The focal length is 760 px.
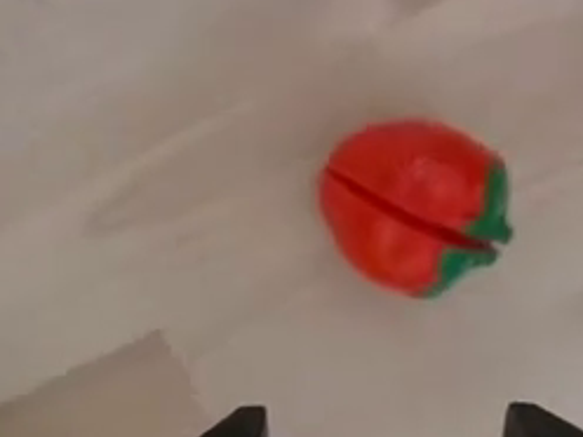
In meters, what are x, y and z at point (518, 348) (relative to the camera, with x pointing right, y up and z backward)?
(0.068, -0.039, -0.225)

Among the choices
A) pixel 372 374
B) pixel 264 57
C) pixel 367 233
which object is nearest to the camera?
pixel 367 233

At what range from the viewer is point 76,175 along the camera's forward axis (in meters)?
0.20

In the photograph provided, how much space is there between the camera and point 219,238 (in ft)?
0.69

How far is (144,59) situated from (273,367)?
9.2cm

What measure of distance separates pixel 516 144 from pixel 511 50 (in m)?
0.03

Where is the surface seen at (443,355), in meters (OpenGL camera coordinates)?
(0.045, -0.041, -0.223)

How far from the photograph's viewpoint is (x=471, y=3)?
0.672ft

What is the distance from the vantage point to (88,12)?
0.20 metres

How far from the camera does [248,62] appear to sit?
7.95 inches

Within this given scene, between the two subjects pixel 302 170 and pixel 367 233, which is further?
pixel 302 170

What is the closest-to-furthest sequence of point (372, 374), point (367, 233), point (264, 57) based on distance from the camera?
1. point (367, 233)
2. point (264, 57)
3. point (372, 374)

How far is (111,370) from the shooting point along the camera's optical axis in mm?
214

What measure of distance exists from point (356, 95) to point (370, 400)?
0.09 metres

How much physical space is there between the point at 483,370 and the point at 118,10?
14.3 centimetres

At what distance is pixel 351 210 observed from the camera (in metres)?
0.18

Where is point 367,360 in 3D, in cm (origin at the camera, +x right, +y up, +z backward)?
(2.3, -4.2, -22.1)

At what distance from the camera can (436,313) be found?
221 mm

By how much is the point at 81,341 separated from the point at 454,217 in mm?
110

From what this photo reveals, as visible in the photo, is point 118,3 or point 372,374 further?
point 372,374

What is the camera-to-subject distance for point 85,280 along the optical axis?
20.9cm

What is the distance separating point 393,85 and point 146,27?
0.215 feet
